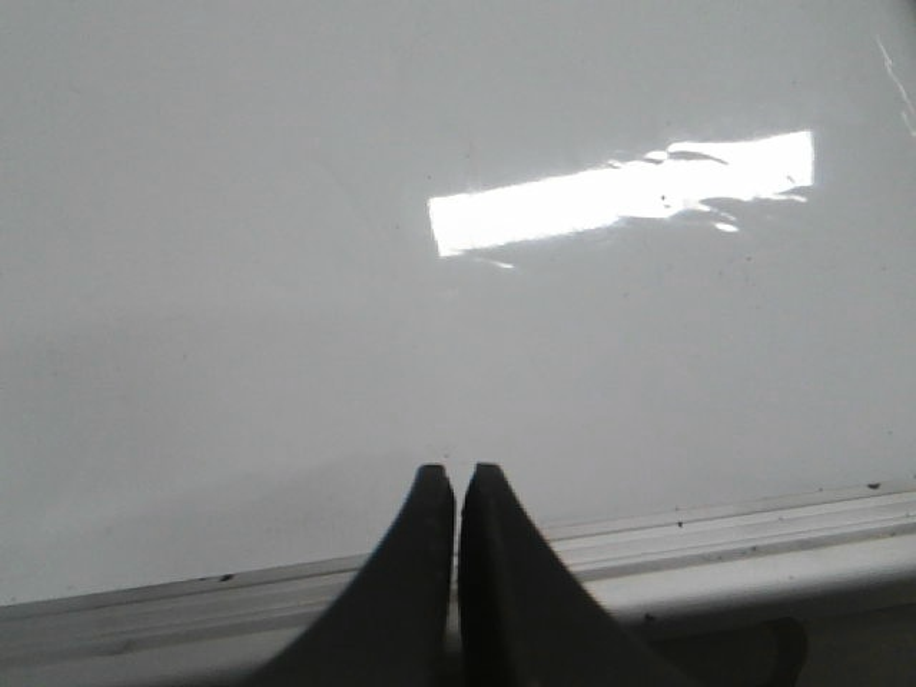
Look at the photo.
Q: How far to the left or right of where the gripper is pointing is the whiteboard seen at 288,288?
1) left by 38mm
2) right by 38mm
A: 1
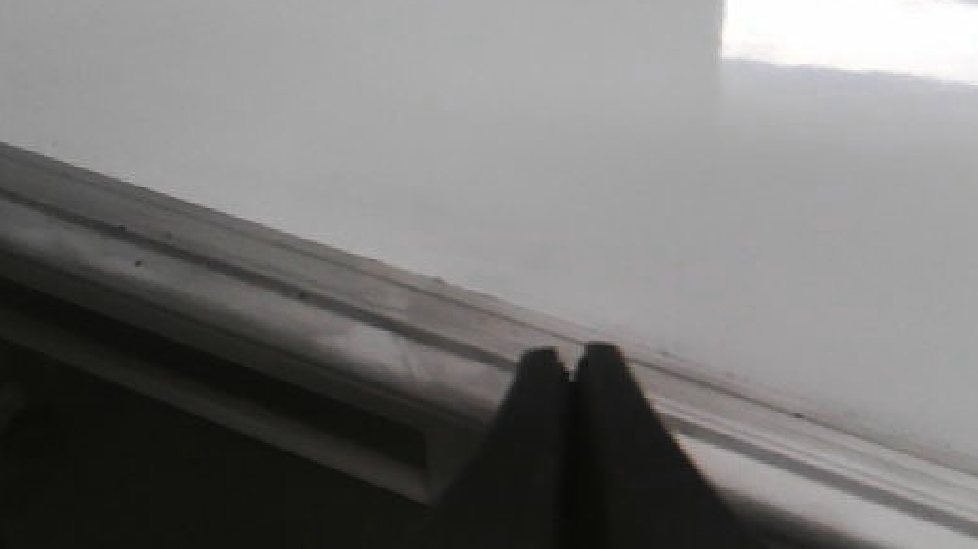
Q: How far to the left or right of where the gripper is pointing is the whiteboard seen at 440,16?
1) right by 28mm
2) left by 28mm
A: 2
